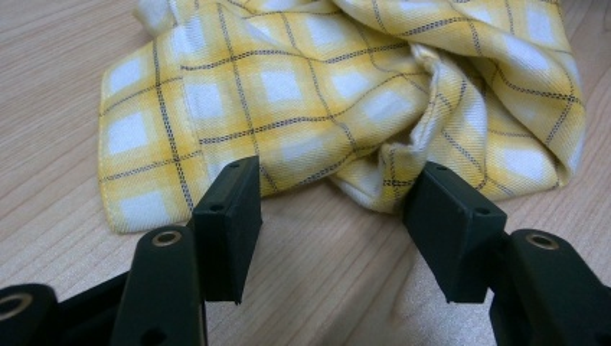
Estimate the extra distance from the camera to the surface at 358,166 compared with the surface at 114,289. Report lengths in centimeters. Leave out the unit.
4.6
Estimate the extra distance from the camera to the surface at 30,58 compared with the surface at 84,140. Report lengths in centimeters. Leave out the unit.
2.2
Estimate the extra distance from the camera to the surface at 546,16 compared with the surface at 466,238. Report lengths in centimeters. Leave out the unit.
6.1
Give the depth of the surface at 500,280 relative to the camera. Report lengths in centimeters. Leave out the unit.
6.3
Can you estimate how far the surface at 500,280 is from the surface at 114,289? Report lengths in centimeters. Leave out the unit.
7.8
